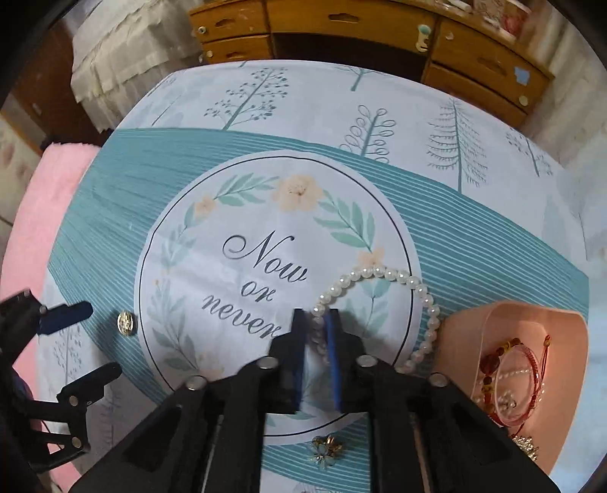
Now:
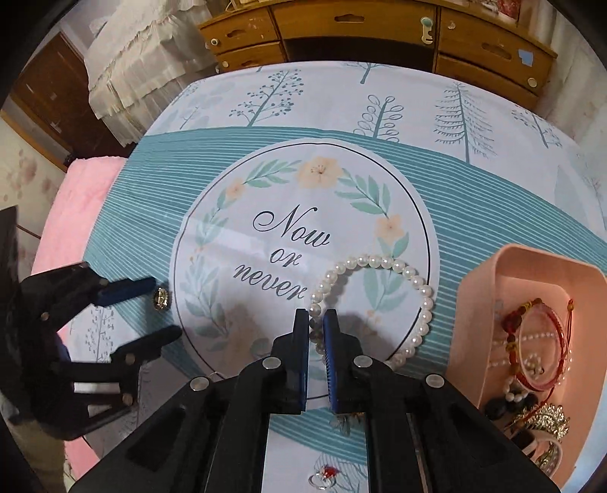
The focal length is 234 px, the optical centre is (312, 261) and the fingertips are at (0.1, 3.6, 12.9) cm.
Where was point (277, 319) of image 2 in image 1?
[248, 357]
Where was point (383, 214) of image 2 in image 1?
[366, 248]
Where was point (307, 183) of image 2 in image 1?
[284, 205]
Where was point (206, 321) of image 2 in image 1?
[175, 352]
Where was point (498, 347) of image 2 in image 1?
[475, 388]
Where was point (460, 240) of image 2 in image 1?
[445, 279]
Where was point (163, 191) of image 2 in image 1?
[130, 198]
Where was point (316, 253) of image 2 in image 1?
[292, 289]
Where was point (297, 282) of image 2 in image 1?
[270, 320]
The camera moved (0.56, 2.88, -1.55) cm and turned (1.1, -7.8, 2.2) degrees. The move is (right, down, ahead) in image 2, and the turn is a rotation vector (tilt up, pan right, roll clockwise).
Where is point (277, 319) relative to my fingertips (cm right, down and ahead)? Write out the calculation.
In image 1: (248, 357)
Lens distortion: too large to triangulate
Depth: about 17.1 cm
Right of the camera: about -2.7 cm
Down from the camera: about 4.3 cm
From the fingertips = (right, down, depth) - fingertips = (-2.7, 4.3, 17.1) - (0.1, 3.6, 12.9) = (-2.8, 0.7, 4.2) cm
Would closing now pinch that exact spot? no
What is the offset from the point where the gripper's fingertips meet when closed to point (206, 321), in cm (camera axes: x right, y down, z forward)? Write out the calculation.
In image 1: (175, 352)
Lens distortion: too large to triangulate
Depth: about 18.3 cm
Right of the camera: about -9.1 cm
Down from the camera: about 5.1 cm
From the fingertips = (right, down, depth) - fingertips = (-9.1, 5.1, 18.3) - (0.1, 3.6, 12.9) = (-9.2, 1.5, 5.4) cm
Would closing now pinch that exact spot? no
